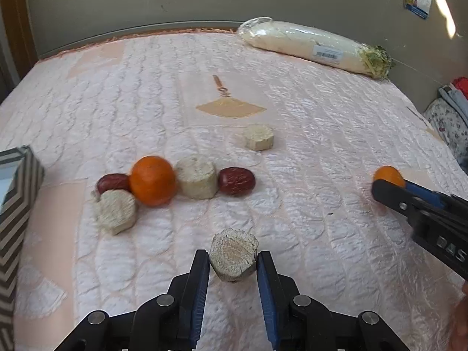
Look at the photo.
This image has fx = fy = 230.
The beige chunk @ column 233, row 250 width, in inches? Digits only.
0.9

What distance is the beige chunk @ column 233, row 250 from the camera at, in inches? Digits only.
4.4

